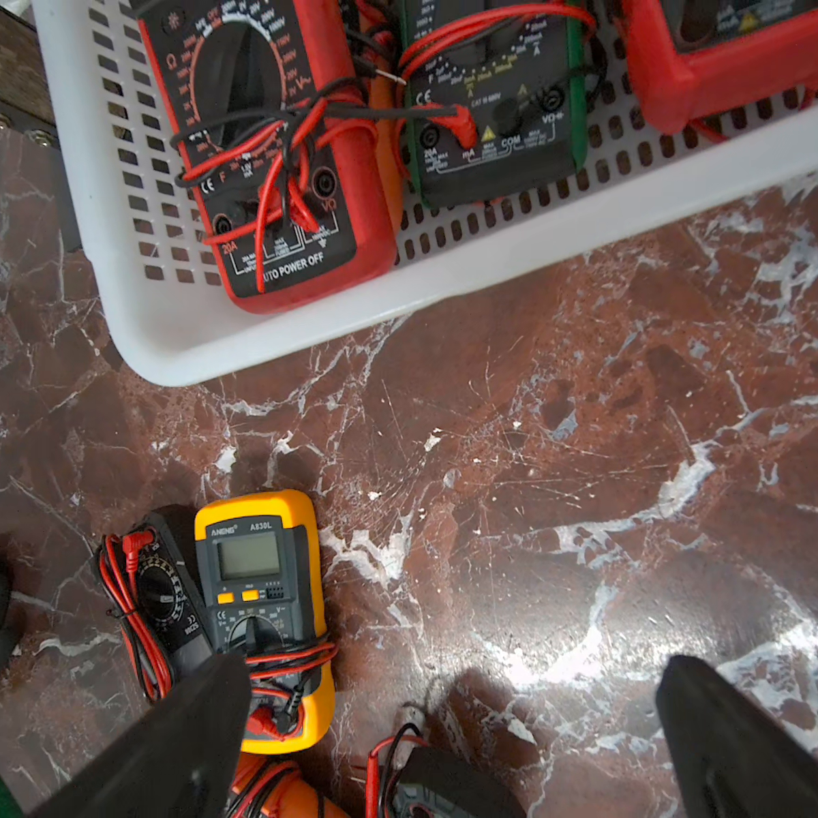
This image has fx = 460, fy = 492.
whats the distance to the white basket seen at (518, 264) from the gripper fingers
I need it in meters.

0.104

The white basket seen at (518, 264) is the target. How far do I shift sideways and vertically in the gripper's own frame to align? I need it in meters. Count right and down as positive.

0.019, -0.063

